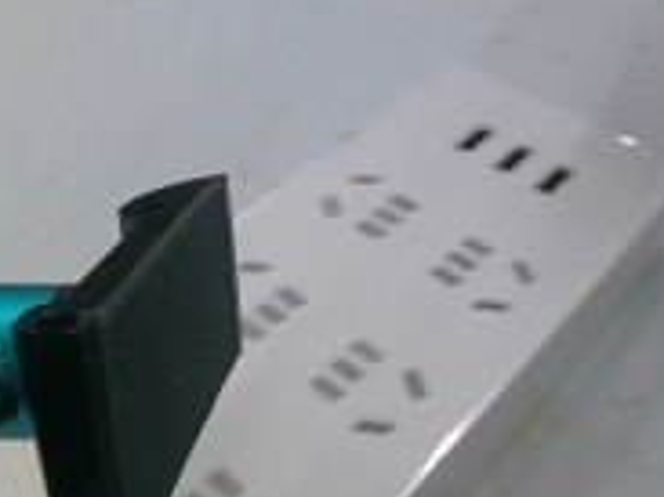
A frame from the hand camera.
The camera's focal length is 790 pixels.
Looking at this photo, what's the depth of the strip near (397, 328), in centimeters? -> 18.7
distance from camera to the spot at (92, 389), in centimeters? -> 7.4
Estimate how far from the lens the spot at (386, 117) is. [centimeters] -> 24.1
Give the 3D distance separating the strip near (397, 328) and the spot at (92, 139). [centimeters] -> 15.7
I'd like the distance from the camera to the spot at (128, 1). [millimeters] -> 360
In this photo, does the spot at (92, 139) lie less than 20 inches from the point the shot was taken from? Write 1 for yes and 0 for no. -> 1
